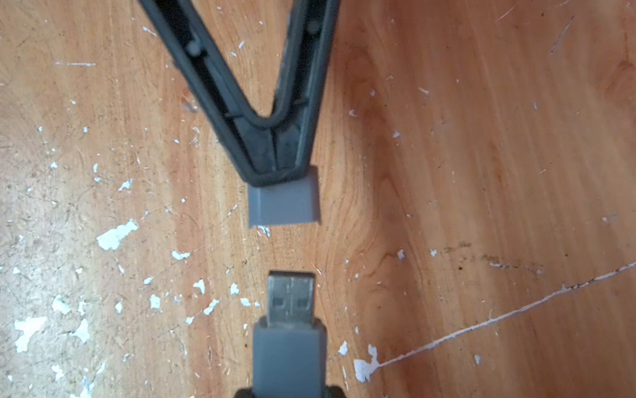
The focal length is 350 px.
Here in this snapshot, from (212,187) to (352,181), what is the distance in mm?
78

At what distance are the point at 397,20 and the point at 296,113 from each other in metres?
0.179

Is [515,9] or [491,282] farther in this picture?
[515,9]

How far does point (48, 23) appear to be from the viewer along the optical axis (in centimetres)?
19.3

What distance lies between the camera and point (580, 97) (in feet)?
0.800

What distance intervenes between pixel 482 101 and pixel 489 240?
8.1 cm

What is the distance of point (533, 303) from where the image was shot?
0.678 ft

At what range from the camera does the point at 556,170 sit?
22.9cm

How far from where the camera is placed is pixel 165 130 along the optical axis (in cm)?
19.2

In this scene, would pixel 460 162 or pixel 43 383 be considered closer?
pixel 43 383

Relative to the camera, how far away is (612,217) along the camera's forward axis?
0.228 meters

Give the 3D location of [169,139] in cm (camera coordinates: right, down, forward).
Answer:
(-8.3, -3.1, 19.1)

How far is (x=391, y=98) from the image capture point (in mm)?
220

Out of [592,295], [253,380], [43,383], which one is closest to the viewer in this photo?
[253,380]

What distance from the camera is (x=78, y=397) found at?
0.156 meters

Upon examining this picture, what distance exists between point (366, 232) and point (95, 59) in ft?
0.586

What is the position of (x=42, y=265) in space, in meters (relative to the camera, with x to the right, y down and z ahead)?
(-0.138, 0.031, 0.166)
